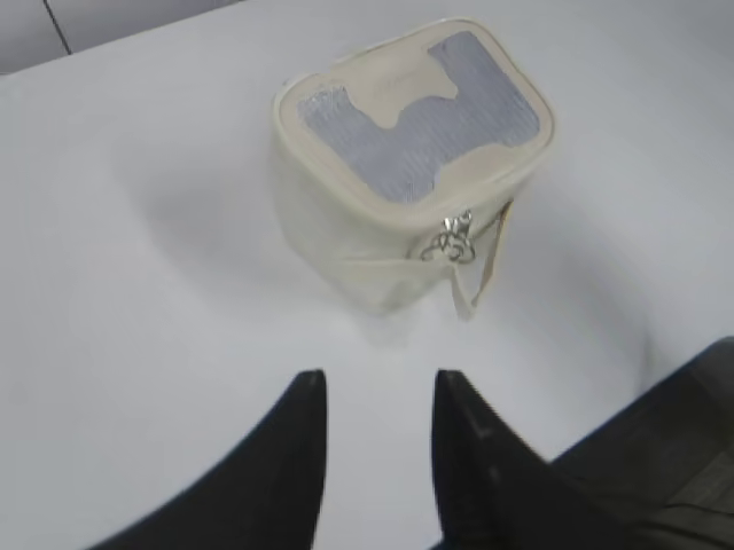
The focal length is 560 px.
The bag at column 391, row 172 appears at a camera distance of thirty-five centimetres.
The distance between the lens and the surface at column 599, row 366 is forty-five centimetres.
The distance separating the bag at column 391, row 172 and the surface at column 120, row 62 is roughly thirty-six centimetres.
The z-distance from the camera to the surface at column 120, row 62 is fifty-six centimetres.
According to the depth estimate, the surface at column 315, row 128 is thirty-six centimetres from the camera.
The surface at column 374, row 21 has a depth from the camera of sixty-one centimetres.
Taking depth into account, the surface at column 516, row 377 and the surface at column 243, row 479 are thirty-nine centimetres apart.
